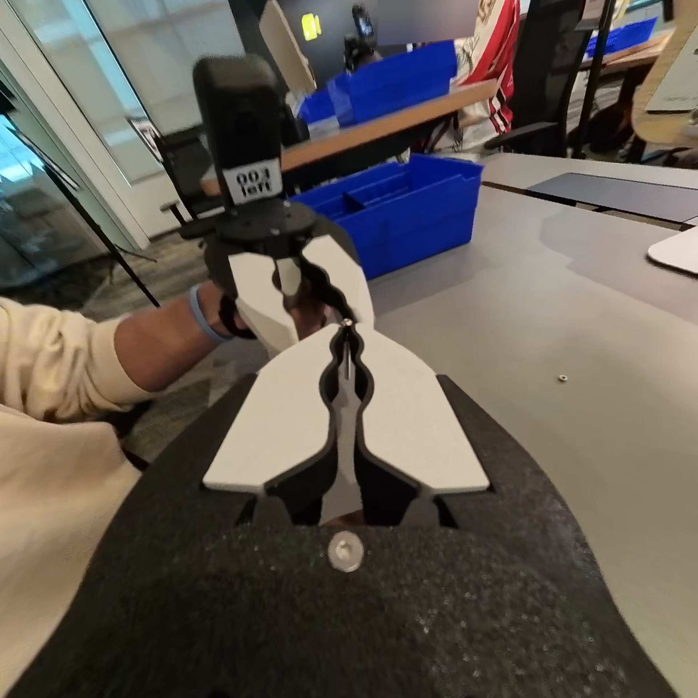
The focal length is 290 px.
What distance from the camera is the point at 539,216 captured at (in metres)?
0.459

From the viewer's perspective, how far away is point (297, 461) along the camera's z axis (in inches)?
2.67

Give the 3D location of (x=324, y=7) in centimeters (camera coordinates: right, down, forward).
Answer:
(-23.4, -325.8, 279.4)

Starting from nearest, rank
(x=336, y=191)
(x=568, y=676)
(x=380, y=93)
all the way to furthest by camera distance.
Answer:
(x=568, y=676), (x=336, y=191), (x=380, y=93)

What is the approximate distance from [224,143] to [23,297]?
4564 mm

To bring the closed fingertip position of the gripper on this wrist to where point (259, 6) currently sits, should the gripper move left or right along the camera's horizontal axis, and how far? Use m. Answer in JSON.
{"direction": "left", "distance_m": 0.283}

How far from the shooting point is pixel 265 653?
39 millimetres

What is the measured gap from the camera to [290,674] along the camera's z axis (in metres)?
0.038

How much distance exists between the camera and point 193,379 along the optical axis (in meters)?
1.615

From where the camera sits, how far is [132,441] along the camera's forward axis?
1387mm

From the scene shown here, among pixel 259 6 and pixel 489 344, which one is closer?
pixel 489 344

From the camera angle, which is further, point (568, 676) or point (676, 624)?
point (676, 624)

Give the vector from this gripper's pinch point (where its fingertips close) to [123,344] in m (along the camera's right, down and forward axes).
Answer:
(-0.268, 0.004, 0.205)

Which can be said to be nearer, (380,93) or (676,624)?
(676,624)

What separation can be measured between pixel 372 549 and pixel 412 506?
13 millimetres

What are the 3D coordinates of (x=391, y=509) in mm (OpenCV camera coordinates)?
(11, 40, 73)

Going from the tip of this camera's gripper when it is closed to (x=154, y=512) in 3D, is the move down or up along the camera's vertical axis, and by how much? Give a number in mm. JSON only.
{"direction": "down", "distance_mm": 42}

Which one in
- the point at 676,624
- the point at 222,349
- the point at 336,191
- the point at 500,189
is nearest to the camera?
the point at 676,624

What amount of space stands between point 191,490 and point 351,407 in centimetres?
21.6

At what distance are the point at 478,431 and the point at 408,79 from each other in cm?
96.7

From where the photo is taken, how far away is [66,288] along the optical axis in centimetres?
331.9

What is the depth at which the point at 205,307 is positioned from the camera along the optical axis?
0.323 metres

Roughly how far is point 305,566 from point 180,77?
539.2 cm

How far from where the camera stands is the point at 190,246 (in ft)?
12.293

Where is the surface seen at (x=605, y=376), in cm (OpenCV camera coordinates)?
(20.4, 2.2, 23.4)

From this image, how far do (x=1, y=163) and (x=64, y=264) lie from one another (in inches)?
45.10

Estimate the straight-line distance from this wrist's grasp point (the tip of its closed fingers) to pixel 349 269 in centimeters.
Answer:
6.1
